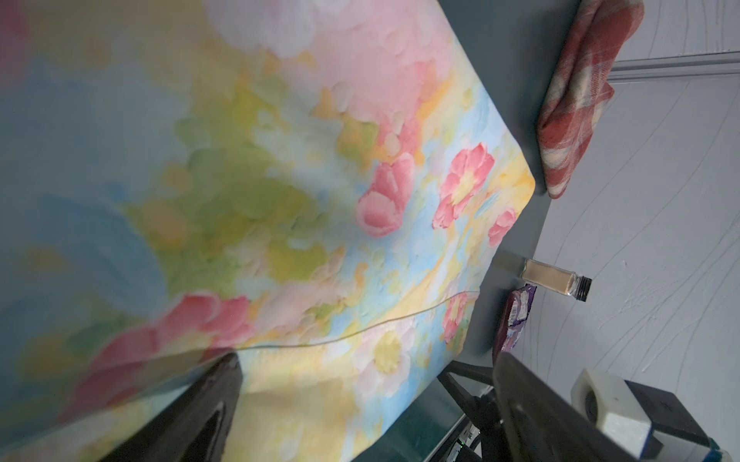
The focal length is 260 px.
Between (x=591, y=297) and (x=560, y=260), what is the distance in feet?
0.275

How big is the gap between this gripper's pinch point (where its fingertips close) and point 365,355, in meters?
0.060

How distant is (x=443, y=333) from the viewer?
22.1 cm

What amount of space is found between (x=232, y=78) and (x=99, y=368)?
0.254 ft

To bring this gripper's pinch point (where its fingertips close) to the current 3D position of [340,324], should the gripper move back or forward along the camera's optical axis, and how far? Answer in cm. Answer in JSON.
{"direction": "forward", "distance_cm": 3.6}

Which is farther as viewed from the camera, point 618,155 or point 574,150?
point 618,155

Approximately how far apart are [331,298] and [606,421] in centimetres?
17.3

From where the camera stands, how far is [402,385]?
0.600ft

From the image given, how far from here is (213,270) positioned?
7.7cm

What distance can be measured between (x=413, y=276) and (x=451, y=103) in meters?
0.092

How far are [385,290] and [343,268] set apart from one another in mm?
38

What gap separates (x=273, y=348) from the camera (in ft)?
0.341

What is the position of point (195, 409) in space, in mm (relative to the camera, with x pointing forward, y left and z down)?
(70, 47, 47)

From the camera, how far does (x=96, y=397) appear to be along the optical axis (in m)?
0.066

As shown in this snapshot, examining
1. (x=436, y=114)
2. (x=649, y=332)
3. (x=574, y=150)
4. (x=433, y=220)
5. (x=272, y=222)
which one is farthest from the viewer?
(x=649, y=332)

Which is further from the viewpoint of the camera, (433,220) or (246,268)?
(433,220)

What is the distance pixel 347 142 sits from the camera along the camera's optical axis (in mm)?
96

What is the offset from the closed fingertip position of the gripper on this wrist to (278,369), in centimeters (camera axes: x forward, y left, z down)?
(1.4, 3.7, 0.6)

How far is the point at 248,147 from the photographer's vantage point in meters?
0.077

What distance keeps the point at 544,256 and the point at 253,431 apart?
652 mm

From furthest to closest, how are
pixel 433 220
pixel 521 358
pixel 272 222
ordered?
pixel 521 358
pixel 433 220
pixel 272 222

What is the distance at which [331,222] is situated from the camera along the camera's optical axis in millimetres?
103

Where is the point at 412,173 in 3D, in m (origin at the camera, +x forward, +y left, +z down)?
(0.125, -0.022, -0.023)

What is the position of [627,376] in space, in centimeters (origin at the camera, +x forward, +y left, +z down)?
(49.1, -49.5, 27.1)

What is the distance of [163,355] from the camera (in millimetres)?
75

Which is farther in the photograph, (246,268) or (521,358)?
(521,358)

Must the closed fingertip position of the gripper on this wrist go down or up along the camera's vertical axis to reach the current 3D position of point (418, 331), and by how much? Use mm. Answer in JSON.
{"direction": "down", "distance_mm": 22}
